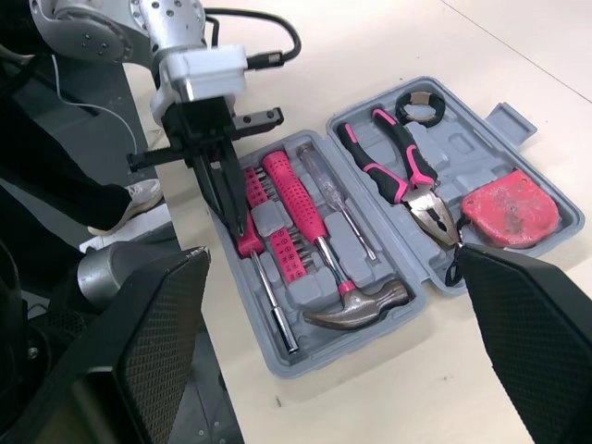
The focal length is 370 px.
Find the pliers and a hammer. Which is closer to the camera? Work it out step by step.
Pliers: at (428, 208), depth ~ 28.1 cm
Hammer: at (363, 309), depth ~ 25.1 cm
Depths: 25.1 < 28.1
Answer: hammer
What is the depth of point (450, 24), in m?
0.417
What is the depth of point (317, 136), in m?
0.337
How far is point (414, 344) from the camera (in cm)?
24.6
